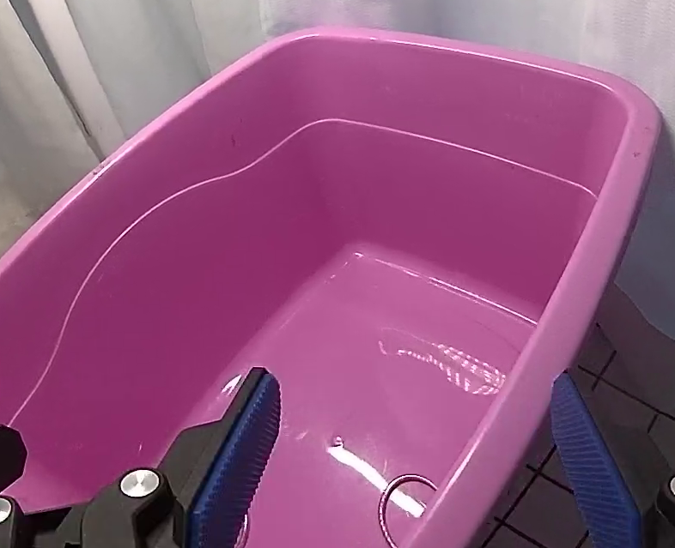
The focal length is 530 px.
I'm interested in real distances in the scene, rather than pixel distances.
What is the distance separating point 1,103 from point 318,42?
0.311 m

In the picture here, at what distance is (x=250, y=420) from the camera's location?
4.04 inches

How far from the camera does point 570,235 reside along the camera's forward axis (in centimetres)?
29.0

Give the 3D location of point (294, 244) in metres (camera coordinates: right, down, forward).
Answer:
(-0.033, -0.022, 0.403)

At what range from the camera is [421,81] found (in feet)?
0.977

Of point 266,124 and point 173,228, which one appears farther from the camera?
point 266,124

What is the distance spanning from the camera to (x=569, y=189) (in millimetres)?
273

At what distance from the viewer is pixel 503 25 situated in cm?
30.6

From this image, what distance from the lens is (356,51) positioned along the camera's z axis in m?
0.313

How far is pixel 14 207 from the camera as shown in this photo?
0.505 meters

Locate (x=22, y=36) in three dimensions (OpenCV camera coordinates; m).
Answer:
(-0.282, -0.198, 0.366)

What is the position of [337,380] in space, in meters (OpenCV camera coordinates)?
(-0.001, 0.075, 0.367)

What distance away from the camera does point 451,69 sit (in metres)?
0.279

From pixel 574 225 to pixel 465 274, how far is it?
0.363ft

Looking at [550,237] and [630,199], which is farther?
[550,237]

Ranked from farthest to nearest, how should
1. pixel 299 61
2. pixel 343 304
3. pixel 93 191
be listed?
pixel 343 304
pixel 299 61
pixel 93 191

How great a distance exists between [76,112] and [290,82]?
252 mm

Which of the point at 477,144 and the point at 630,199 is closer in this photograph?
the point at 630,199

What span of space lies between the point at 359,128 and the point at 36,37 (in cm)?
30.0

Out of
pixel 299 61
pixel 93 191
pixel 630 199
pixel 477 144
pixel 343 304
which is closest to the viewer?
pixel 630 199

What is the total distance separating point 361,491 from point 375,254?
7.61 inches

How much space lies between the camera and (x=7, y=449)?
13.5 centimetres

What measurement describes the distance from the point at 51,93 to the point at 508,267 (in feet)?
1.374
